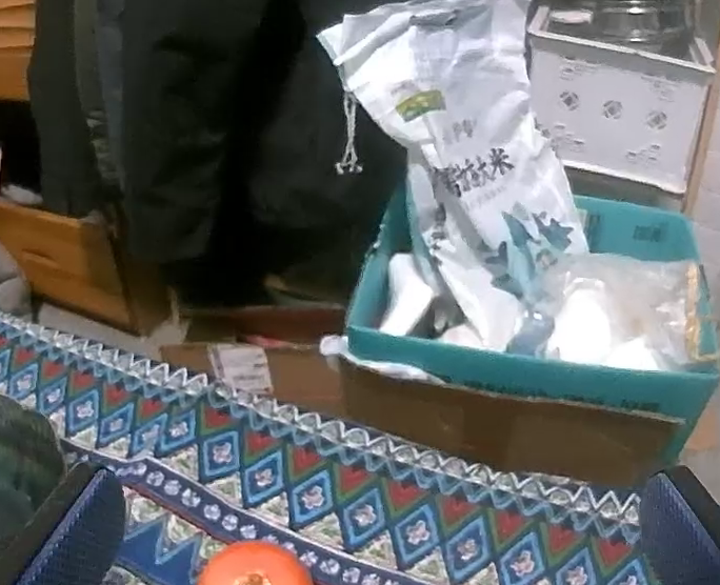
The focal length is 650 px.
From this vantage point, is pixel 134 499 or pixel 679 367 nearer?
pixel 134 499

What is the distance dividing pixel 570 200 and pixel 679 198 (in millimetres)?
167

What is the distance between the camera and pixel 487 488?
404mm

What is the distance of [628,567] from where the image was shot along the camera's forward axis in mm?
368

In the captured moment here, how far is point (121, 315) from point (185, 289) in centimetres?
14.1

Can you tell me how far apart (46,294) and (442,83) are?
0.855 m

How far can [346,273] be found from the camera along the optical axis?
97.7cm

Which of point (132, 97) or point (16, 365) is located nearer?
point (16, 365)

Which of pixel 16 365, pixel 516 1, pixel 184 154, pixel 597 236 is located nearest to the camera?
pixel 16 365

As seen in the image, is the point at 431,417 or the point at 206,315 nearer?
the point at 431,417

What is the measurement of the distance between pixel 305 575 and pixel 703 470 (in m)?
0.769

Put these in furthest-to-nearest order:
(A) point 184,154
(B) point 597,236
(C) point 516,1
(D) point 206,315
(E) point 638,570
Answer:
(D) point 206,315, (B) point 597,236, (A) point 184,154, (C) point 516,1, (E) point 638,570

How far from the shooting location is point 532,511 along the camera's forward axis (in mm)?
391

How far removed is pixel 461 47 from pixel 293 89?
0.647ft

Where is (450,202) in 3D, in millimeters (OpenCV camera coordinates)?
(85, -86, 610)

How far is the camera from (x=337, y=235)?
0.746m

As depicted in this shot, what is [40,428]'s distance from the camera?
406 millimetres

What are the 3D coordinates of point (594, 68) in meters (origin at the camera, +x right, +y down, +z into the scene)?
(0.266, -0.257, 0.679)

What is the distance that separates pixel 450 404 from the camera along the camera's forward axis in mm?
605

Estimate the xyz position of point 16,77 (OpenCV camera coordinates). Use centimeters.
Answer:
(-51.7, -32.1, 83.9)

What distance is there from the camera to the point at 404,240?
0.728 m

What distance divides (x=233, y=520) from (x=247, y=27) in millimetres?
454

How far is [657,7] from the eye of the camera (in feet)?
2.355
